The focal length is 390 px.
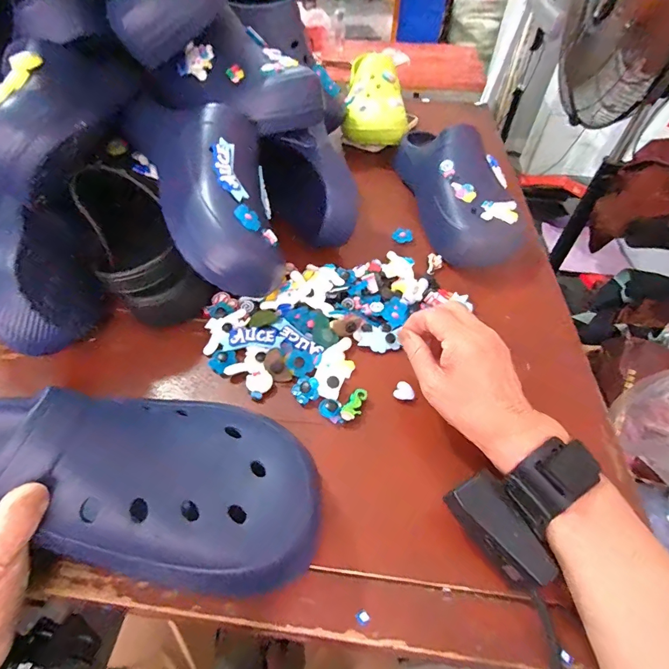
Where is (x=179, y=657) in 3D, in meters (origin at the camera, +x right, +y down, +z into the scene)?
(-0.208, 0.433, 0.521)

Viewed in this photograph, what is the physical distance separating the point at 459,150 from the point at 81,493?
508 mm

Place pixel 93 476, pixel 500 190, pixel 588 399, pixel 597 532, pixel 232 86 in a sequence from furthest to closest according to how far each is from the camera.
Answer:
pixel 500 190, pixel 232 86, pixel 588 399, pixel 597 532, pixel 93 476

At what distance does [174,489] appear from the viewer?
0.733 feet

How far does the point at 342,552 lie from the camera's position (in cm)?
26.5

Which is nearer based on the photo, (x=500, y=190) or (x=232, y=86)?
(x=232, y=86)

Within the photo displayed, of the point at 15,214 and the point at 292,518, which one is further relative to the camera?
the point at 15,214

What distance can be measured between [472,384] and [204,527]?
7.72 inches

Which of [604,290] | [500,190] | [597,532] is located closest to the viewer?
[597,532]

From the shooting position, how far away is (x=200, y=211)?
343mm

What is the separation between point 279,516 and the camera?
23.2 centimetres

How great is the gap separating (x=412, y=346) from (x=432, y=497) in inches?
4.57

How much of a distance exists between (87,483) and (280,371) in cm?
17.6

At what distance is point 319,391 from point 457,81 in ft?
7.491

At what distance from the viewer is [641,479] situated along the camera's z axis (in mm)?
623

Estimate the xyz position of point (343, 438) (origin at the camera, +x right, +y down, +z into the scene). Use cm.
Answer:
(0.7, 8.6, 32.0)

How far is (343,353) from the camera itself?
376 mm

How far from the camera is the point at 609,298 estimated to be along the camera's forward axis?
134.5cm

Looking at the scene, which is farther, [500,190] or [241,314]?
[500,190]

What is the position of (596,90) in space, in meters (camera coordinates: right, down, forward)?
(0.573, -0.534, 0.853)

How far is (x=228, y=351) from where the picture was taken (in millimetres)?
373

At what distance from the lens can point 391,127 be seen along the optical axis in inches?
24.45

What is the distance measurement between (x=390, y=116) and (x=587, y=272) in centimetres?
117.3
